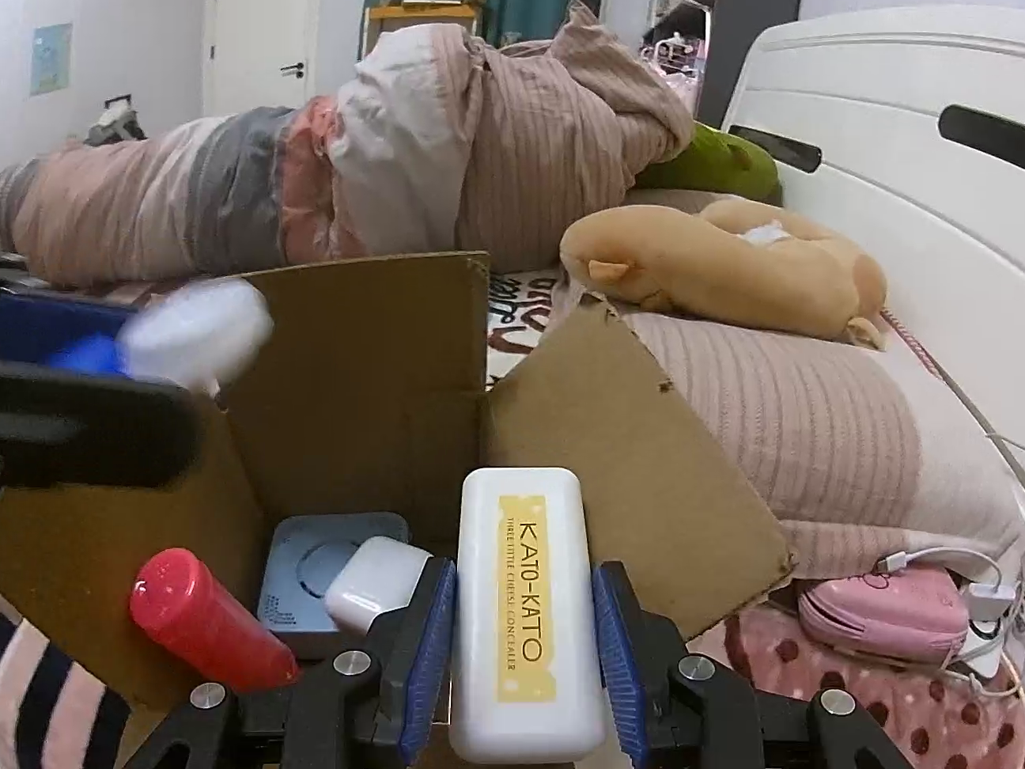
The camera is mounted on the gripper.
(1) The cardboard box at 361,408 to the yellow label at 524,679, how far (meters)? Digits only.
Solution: 0.163
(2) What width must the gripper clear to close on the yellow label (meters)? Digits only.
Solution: 0.012
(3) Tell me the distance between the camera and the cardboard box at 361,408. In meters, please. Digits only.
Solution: 0.226
